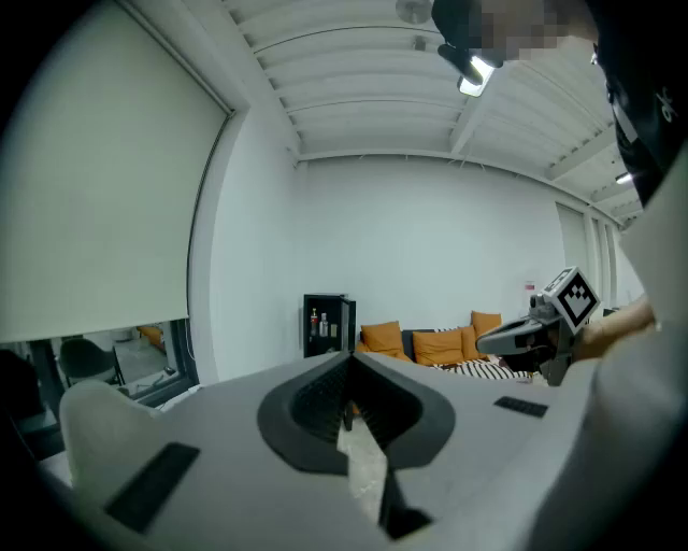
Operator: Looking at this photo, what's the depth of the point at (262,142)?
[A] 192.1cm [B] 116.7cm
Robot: [B]
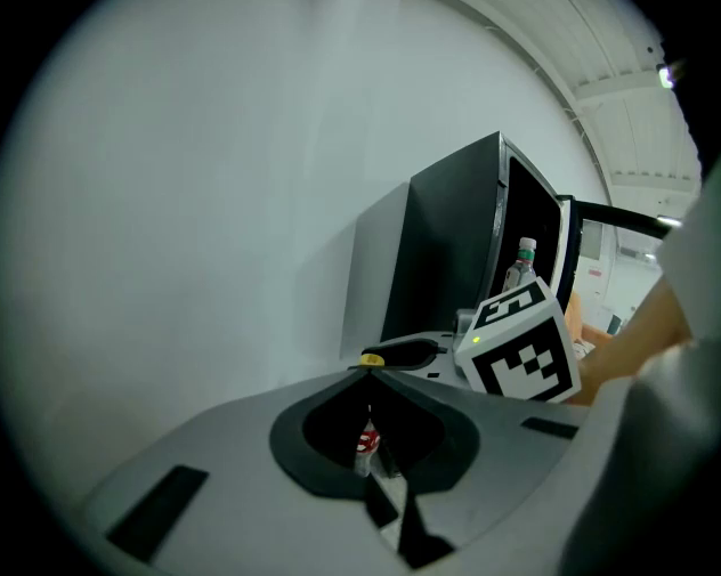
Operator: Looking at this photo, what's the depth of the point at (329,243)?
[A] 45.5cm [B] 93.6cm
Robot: [A]
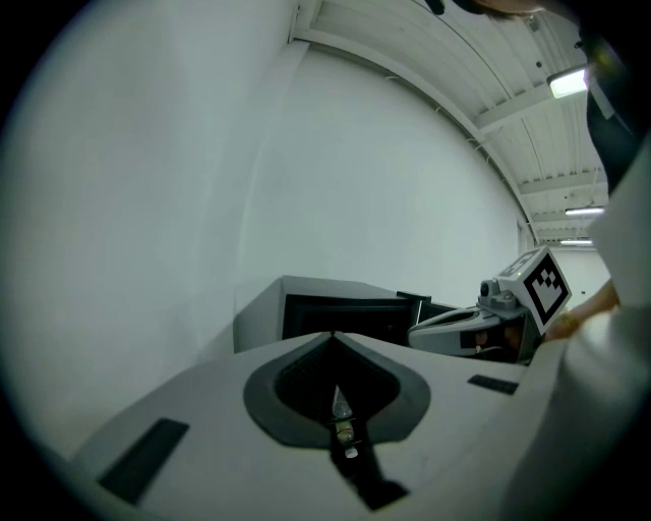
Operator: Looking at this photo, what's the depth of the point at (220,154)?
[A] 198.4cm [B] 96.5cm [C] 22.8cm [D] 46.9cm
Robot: [D]
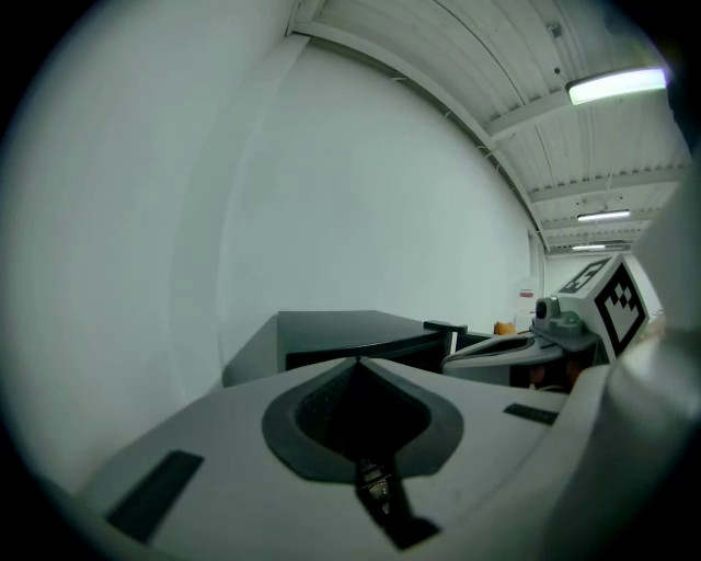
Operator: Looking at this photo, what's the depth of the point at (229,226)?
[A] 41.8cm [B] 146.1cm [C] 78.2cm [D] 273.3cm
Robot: [A]
